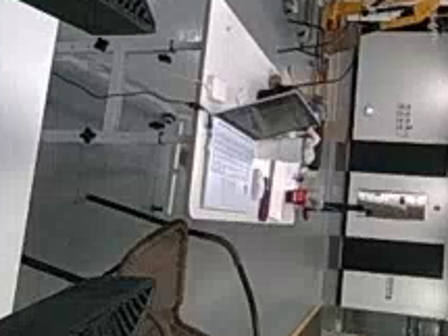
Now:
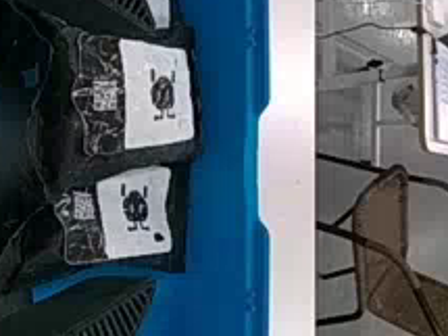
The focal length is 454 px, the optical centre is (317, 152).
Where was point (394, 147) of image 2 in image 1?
hidden
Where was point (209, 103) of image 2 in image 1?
out of view
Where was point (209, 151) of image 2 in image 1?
out of view
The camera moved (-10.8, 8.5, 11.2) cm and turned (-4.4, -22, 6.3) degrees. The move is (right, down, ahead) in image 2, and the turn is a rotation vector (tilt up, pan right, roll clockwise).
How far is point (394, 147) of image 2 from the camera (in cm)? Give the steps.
Same point in image 1: hidden, so can't triangulate
Depth ≈ 282.4 cm
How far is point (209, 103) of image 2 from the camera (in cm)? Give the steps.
Same point in image 1: out of view, so can't triangulate
Depth ≈ 32.3 cm
